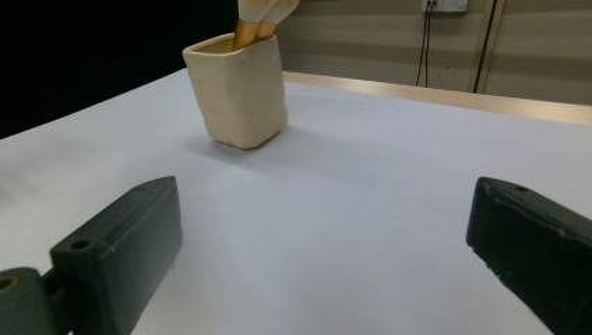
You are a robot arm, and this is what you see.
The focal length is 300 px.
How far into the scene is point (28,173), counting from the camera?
36.1 centimetres
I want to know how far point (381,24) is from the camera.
137.5 centimetres
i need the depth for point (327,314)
17.6 centimetres
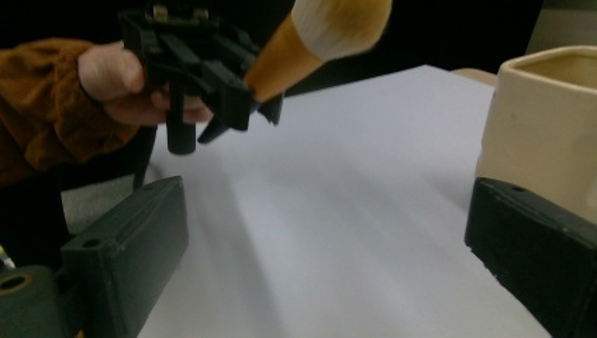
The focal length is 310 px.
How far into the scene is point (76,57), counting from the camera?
24.6 centimetres
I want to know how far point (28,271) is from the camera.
5.0 centimetres
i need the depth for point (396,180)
28.5 centimetres
